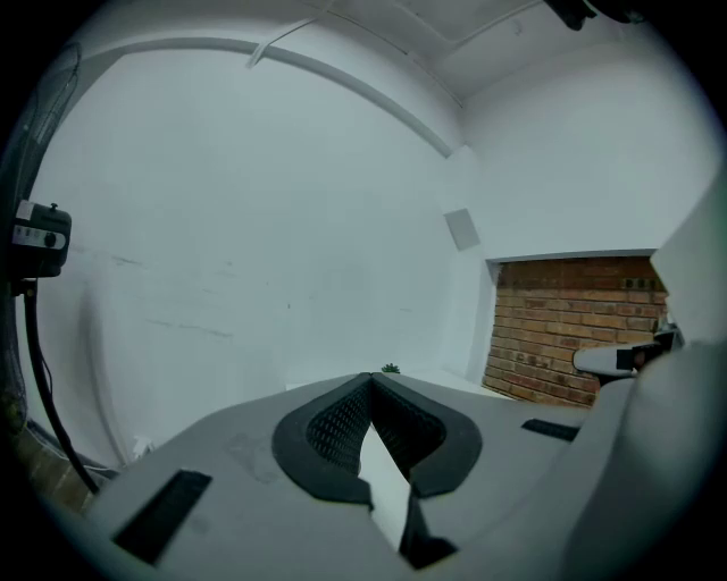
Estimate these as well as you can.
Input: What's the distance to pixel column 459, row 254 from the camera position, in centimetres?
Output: 89 cm
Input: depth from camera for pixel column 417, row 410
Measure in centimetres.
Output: 7 cm
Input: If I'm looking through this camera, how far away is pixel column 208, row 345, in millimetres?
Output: 365 mm
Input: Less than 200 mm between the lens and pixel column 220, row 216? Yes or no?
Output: No
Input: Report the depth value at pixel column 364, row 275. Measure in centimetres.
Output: 61 cm
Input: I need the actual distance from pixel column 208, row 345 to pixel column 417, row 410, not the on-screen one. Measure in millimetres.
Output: 554 mm
